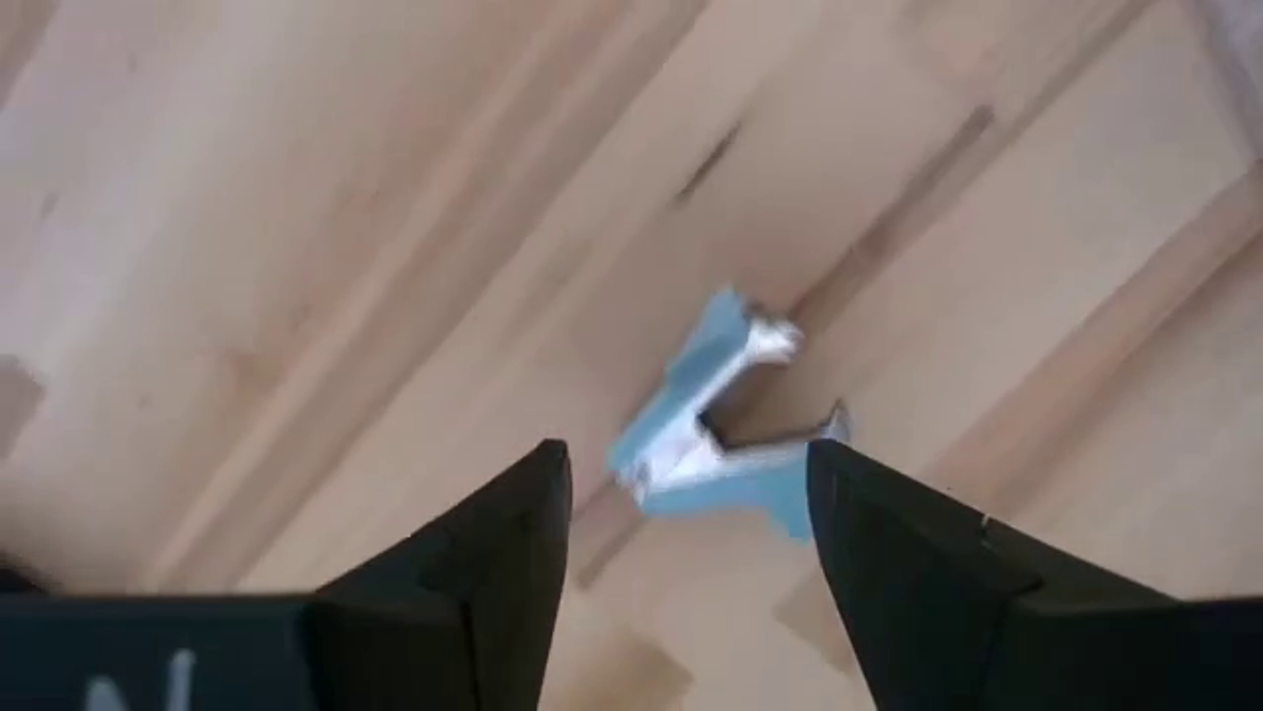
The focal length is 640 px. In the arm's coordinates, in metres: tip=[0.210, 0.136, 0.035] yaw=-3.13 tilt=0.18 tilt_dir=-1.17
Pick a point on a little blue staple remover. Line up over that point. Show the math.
Little blue staple remover: pixel (685, 476)
Spot straight below the gripper: (692, 411)
Offset right in the image ≈ -0.001 m
Offset up in the image ≈ -0.017 m
Image right, in the arm's axes = (cos(yaw), sin(yaw)) = (cos(-3.13), sin(-3.13)) = (-1.000, -0.012)
Image up, in the arm's axes = (-sin(yaw), cos(yaw)) = (0.012, -1.000)
Move = offset right * image right + offset up * image up = -0.001 * (-1.000, -0.012) + (-0.017) * (0.012, -1.000) = (0.001, 0.017) m
New position = tip + move = (0.210, 0.136) + (0.001, 0.017) = (0.211, 0.153) m
Distance to move = sqrt(0.001^2 + 0.017^2) = 0.017 m
Lined up before moving (within 0.02 m)? 0.017 < 0.02, so yes
